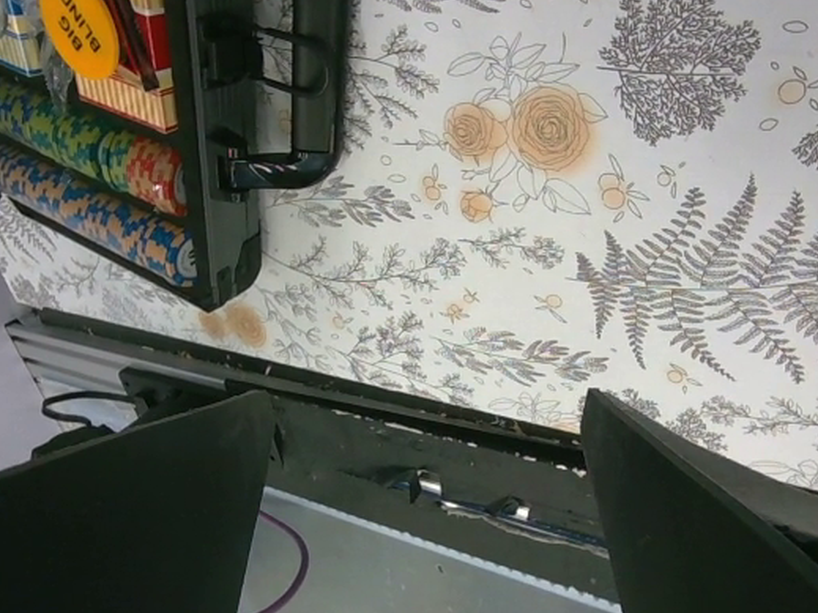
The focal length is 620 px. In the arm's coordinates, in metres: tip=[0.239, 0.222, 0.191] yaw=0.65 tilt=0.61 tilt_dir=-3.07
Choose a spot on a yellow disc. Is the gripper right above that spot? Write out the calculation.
Yellow disc: at (76, 21)
Going straight down, the gripper lands at: (625, 187)
Offset right in the image ≈ -0.251 m
Offset up in the image ≈ 0.065 m
Image right, in the arm's axes = (cos(yaw), sin(yaw)) = (cos(0.65), sin(0.65)) = (0.796, 0.605)
Image up, in the arm's axes = (-sin(yaw), cos(yaw)) = (-0.605, 0.796)
Move = offset right × image right + offset up × image up = -0.251 × (0.796, 0.605) + 0.065 × (-0.605, 0.796) = (-0.239, -0.100) m
Goal = tip + move = (0.239, 0.222) + (-0.239, -0.100) = (0.000, 0.122) m
Length of the move = √((-0.239)² + (-0.100)²) = 0.259 m
Lined up (within 0.02 m)? 0.259 ≥ 0.02, so no
